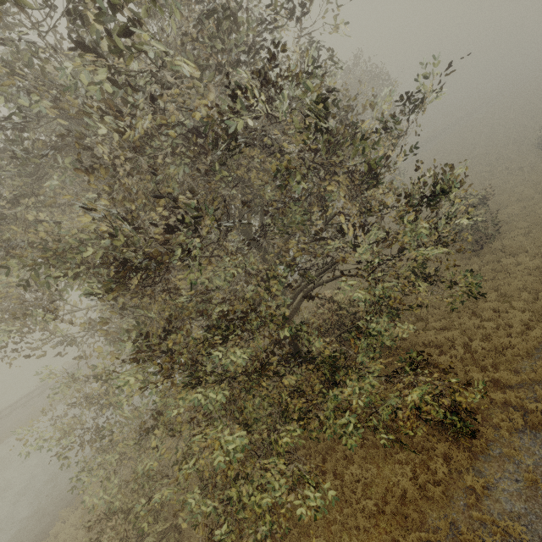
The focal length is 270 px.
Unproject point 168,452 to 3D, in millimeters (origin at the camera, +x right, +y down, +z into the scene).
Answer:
(-2523, 4491, 6699)

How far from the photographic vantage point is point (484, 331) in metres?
12.1

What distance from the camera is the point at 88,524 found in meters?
8.52

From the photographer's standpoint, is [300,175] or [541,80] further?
[541,80]

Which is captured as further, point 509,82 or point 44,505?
point 509,82

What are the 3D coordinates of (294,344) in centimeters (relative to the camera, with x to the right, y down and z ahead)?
(89, 282, 1041)

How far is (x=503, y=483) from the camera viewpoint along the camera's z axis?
785cm

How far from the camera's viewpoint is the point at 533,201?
737 inches

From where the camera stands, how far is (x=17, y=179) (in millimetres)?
5004

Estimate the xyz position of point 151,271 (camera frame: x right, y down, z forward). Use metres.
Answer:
(-1.99, 0.01, 4.50)

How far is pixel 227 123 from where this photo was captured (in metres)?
3.82

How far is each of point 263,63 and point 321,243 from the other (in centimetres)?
423

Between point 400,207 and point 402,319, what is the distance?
9488 mm

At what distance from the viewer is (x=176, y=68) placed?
2719 mm

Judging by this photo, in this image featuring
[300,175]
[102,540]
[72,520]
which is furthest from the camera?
[72,520]

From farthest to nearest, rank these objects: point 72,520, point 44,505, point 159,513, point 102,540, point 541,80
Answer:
point 541,80 → point 44,505 → point 72,520 → point 159,513 → point 102,540

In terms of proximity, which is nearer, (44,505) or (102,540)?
(102,540)

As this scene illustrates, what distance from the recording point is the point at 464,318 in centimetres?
1299

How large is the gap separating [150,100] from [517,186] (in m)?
28.1

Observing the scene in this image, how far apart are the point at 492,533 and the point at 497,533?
13cm
